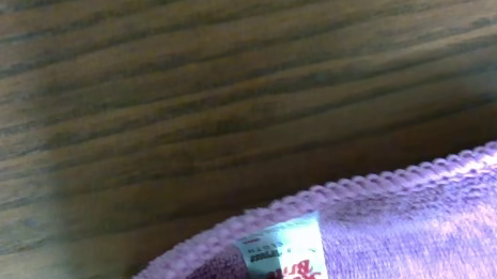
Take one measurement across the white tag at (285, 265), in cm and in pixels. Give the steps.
Physical size ≈ 2.0 cm
Edge pixels: (250, 272), (324, 259)
Apparent size = sqrt((324 - 250)^2 + (272 - 259)^2) = 75 px
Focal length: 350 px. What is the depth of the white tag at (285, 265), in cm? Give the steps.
Distance from the camera = focal length * physical size / apparent size = 350 * 2.0 / 75 = 9.3 cm
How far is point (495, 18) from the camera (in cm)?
8.3
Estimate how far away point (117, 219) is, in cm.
8.6
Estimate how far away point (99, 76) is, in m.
0.076
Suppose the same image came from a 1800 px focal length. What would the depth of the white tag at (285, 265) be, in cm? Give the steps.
Distance from the camera = focal length * physical size / apparent size = 1800 * 2.0 / 75 = 48.0 cm
